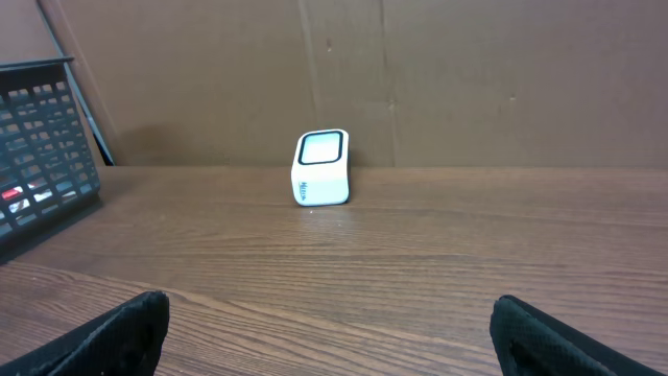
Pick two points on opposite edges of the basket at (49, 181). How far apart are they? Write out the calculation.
True size: about 26.7 cm
Edge pixels: (50, 61), (50, 219)
Apparent size = 219 - 61 = 158 px
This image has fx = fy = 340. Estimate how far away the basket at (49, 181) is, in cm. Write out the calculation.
Distance = focal length * true size / apparent size = 340 * 26.7 / 158 = 57.5 cm
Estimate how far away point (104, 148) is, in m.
0.966
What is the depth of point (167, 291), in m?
0.407
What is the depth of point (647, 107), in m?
0.467
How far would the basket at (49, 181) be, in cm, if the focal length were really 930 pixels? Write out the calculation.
Distance = focal length * true size / apparent size = 930 * 26.7 / 158 = 157.2 cm
